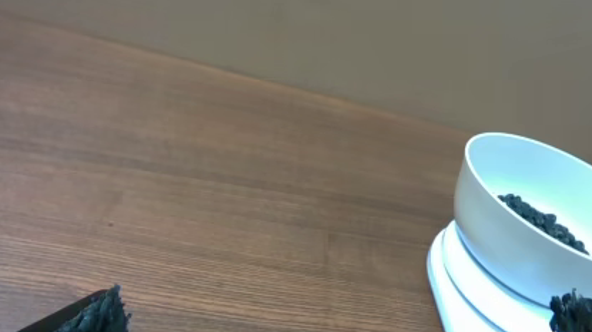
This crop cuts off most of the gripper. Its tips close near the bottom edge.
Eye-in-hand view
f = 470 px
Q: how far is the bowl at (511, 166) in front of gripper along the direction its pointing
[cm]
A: 30.5 cm along the approach axis.
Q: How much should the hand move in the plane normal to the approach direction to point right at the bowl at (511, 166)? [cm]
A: The in-plane displacement from the gripper axis to the bowl at (511, 166) amounts to 14.5 cm to the right and 12.3 cm down.
